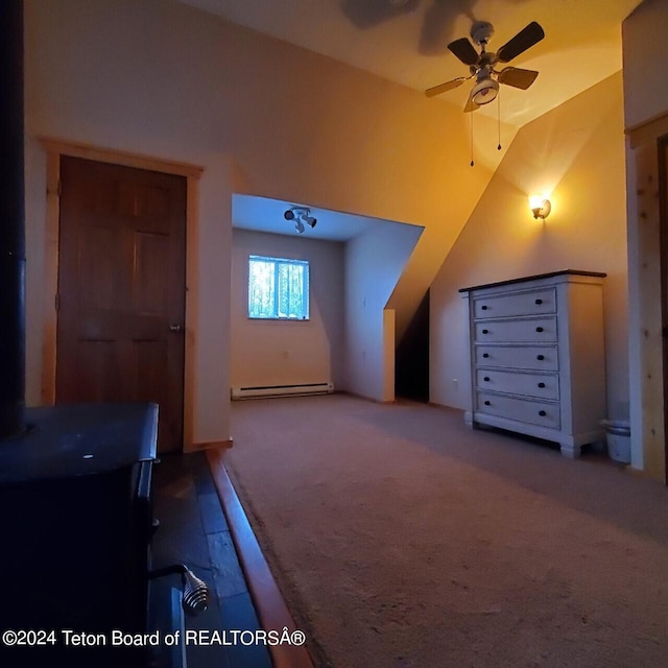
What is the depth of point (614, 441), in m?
2.261
